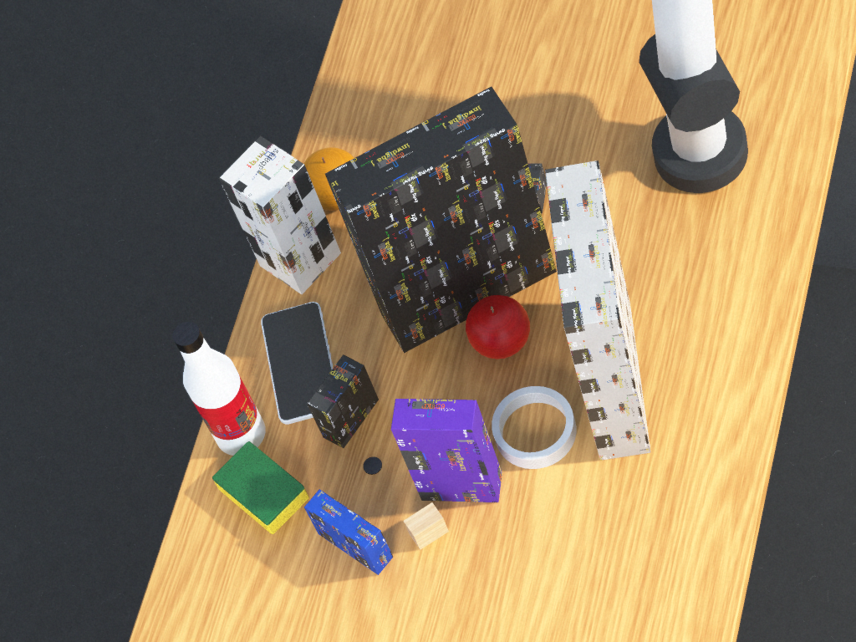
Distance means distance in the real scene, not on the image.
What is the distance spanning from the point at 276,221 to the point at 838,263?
125.4 cm

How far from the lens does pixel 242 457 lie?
264.5cm

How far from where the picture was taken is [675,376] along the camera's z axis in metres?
2.628

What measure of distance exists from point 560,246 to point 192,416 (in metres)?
1.425

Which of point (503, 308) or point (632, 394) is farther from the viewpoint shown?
point (503, 308)

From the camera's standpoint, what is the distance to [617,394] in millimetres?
2467

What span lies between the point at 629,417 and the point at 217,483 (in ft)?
1.578

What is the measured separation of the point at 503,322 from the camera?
2631 mm

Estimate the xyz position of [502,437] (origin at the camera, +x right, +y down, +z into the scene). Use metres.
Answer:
(0.085, 0.132, 2.630)

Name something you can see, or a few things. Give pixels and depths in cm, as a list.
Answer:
- box (447, 450): 248.9 cm
- coin (372, 466): 264.1 cm

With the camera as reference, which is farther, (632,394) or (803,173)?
(803,173)

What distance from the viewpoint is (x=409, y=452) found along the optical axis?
2506 mm

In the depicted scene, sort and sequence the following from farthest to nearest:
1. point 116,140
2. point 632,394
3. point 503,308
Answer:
point 116,140
point 503,308
point 632,394

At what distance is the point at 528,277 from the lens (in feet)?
8.888

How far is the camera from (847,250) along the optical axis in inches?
140.50

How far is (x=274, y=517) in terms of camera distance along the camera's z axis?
8.530 feet

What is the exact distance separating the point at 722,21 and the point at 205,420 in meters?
0.821

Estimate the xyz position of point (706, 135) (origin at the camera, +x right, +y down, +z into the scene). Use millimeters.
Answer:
(323, -215, 2686)
